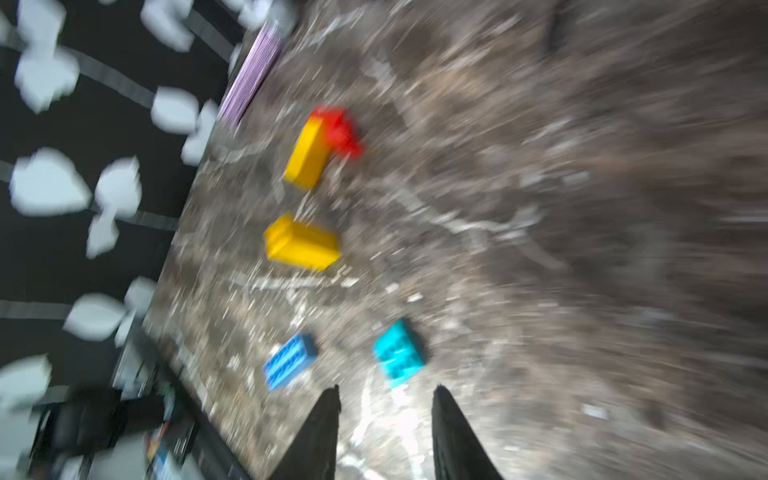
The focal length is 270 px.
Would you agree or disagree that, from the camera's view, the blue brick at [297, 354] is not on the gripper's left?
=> disagree
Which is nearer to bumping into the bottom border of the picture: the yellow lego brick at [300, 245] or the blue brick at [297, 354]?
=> the blue brick
